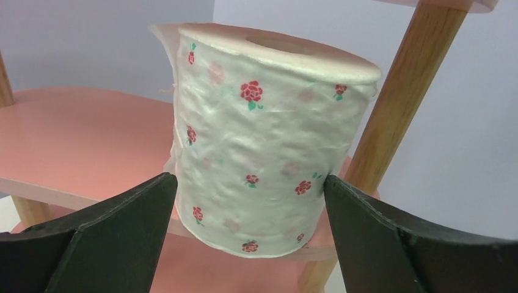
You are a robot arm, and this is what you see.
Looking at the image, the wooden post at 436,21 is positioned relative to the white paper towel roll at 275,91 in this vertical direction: up.
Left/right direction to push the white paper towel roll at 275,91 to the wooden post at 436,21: right.
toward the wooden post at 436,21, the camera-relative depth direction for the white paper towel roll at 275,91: farther
